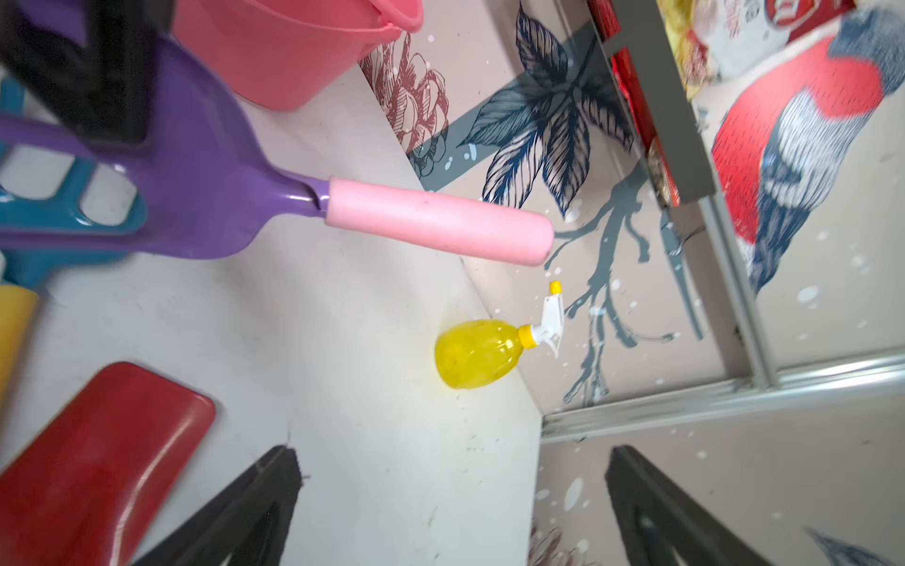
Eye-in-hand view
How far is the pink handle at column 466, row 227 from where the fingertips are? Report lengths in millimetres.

77 mm

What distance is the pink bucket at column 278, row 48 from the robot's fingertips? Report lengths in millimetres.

348 mm

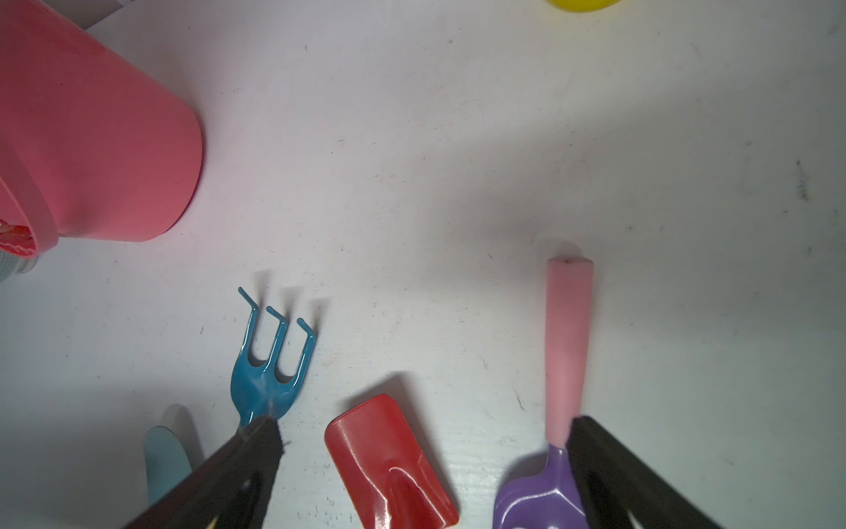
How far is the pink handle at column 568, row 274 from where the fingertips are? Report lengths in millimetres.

121 mm

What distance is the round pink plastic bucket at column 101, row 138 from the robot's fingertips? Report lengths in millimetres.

317 mm

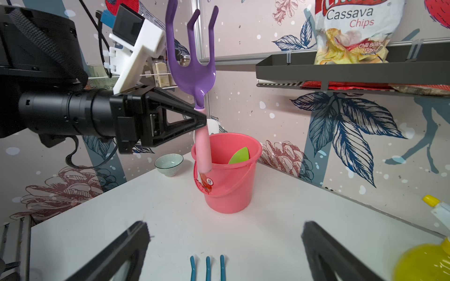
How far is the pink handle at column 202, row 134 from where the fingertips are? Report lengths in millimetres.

161 mm

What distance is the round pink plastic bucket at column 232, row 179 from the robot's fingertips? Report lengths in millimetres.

316 mm

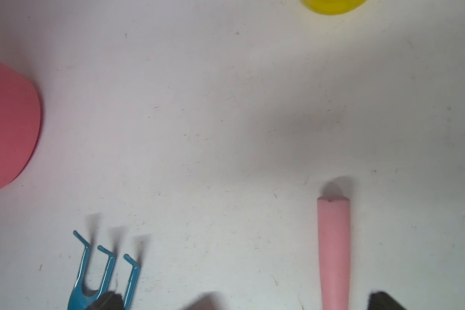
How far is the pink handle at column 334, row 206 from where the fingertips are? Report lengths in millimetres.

121 mm

